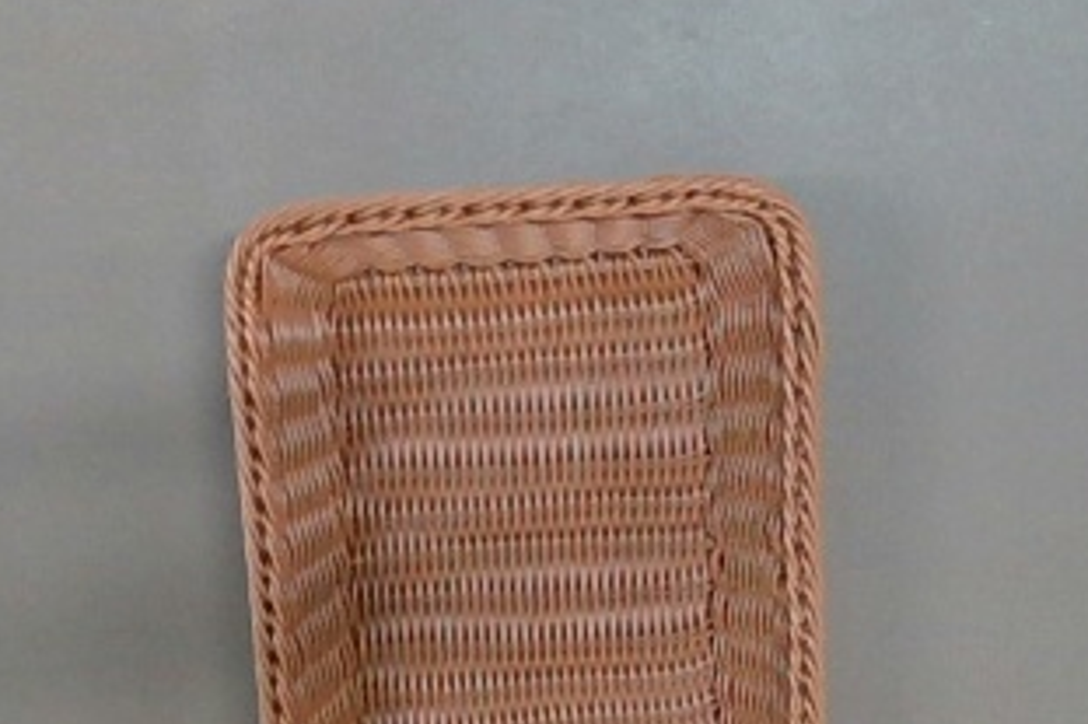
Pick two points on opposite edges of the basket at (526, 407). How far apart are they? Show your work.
Actual span ≈ 24.0 cm
Opposite edges: (253, 588), (815, 555)
Span in the image = √((815 - 253)² + (588 - 555)²) = 563 px
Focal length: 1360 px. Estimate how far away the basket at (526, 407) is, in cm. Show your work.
Depth = focal length × actual span / span in the image = 1360 × 24.0 / 563 = 58.0 cm
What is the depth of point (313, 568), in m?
0.616
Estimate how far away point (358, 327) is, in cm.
62.1
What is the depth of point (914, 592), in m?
0.630
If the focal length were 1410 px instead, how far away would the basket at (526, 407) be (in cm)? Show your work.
Depth = focal length × actual span / span in the image = 1410 × 24.0 / 563 = 60.1 cm
